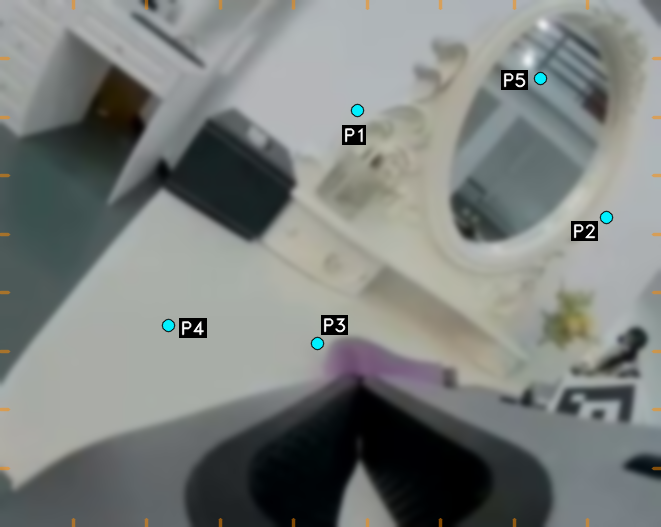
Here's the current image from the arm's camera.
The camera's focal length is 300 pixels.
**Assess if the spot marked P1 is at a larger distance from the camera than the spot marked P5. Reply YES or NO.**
NO

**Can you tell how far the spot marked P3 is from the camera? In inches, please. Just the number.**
12.2

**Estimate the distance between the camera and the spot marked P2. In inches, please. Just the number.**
27.1

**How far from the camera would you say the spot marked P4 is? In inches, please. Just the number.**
7.8

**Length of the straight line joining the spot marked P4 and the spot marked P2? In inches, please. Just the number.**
42.1

